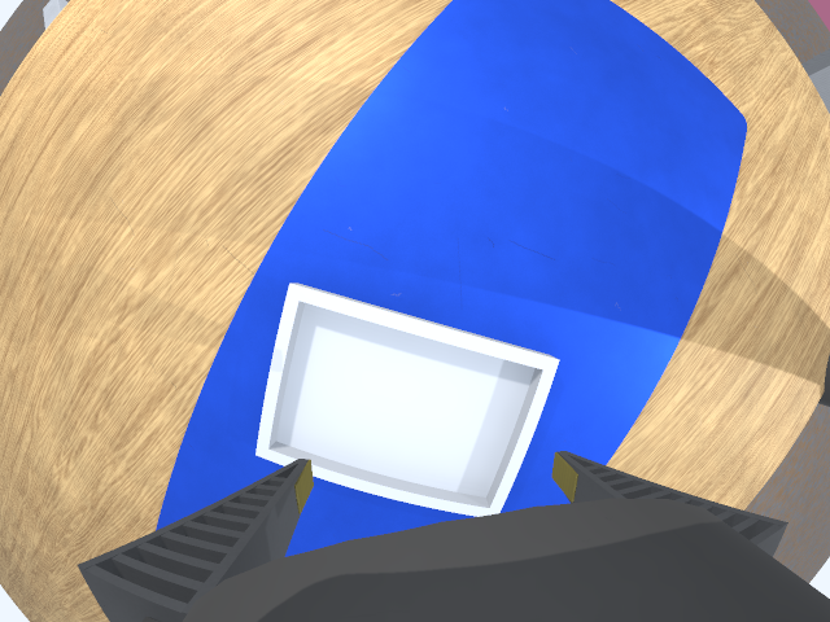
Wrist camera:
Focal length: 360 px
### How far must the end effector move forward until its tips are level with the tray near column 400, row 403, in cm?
8.0 cm

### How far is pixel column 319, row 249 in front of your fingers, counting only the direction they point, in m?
0.083 m

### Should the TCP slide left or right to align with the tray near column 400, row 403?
left

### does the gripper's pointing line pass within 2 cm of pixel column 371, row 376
no

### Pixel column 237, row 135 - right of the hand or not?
no

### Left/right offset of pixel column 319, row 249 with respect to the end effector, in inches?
left: 2.2 in

